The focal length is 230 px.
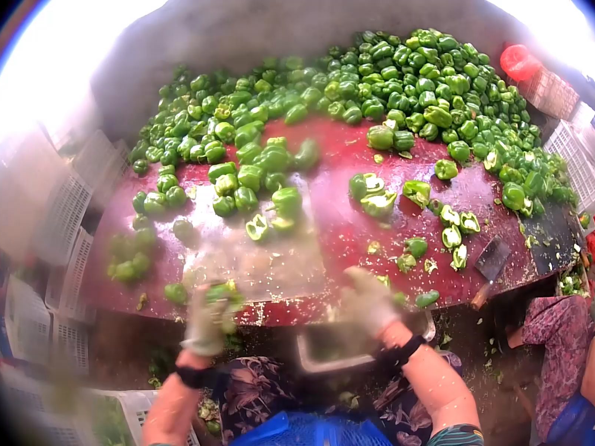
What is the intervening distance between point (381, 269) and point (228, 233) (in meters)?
0.44

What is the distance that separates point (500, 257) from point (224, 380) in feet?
2.52

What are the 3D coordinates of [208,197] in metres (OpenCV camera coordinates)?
(-0.308, -0.092, 0.746)

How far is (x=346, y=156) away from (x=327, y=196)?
18.6cm

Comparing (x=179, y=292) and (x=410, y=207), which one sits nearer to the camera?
(x=179, y=292)

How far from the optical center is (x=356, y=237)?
592 mm

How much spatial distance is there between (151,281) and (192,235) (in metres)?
0.21

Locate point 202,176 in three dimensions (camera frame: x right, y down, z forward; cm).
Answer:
(-36.3, -18.0, 80.9)

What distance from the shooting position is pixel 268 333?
775 mm

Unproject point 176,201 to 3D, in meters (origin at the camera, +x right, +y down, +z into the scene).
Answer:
(-0.420, -0.078, 0.713)

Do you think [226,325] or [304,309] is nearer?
[226,325]

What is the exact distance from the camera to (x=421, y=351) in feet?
0.90

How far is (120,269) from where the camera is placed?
626 mm

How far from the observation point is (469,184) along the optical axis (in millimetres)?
625

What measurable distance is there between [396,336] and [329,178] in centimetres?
52.0

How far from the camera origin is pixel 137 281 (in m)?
0.61

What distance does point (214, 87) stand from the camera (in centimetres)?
98.5

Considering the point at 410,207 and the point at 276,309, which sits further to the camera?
the point at 410,207

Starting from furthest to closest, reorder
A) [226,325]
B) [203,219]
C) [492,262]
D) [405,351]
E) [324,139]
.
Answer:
[324,139], [203,219], [492,262], [226,325], [405,351]

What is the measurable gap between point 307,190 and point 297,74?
2.192 ft

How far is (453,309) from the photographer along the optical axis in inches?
27.74

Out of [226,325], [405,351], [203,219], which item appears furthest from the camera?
[203,219]

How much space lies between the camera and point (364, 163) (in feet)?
2.41
